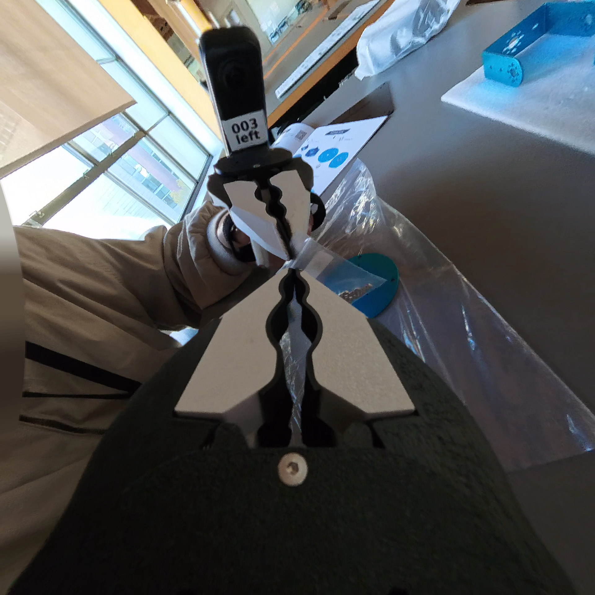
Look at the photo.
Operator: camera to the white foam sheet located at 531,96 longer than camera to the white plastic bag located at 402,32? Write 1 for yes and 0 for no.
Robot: 0
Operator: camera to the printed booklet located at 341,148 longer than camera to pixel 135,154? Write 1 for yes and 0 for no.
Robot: 0
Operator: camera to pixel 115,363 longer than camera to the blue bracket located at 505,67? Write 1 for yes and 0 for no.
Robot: 1
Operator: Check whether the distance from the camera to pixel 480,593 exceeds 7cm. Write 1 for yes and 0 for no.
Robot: 0
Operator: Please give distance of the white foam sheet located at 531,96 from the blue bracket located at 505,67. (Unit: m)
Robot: 0.047m
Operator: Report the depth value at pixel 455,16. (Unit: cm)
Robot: 41.4cm
